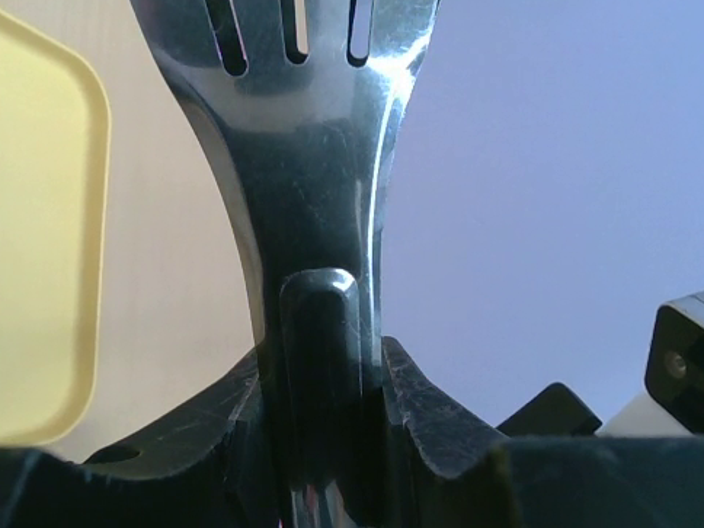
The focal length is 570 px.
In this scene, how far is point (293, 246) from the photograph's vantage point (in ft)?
0.31

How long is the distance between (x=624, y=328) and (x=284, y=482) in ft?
2.22

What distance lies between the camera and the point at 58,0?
1.095ft

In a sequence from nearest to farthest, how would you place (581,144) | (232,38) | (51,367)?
(232,38) < (51,367) < (581,144)

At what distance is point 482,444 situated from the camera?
0.253ft

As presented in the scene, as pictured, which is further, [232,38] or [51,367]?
[51,367]

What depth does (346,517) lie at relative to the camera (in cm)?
10.5

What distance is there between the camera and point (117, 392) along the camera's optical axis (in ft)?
1.26

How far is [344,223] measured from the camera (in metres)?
0.09

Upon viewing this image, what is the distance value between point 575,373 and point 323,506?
0.67m

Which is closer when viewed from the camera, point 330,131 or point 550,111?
point 330,131

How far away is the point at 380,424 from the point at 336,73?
0.06m

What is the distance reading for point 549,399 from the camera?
0.672 ft

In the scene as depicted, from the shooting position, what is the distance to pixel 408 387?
103 millimetres

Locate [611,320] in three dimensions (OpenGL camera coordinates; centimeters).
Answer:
(31.9, -7.0, -69.2)

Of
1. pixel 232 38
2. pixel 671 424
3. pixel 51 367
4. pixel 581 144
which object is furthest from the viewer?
pixel 581 144

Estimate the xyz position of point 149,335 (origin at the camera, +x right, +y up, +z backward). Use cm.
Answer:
(-14.9, -5.2, -41.5)

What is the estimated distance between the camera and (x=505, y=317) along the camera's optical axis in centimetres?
72.6

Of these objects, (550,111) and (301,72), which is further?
(550,111)

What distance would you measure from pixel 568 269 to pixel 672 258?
0.12m

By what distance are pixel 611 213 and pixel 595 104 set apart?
137 mm

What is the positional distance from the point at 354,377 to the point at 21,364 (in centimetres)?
27.7

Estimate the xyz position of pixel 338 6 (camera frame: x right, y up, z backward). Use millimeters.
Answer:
(-2, 37, -84)
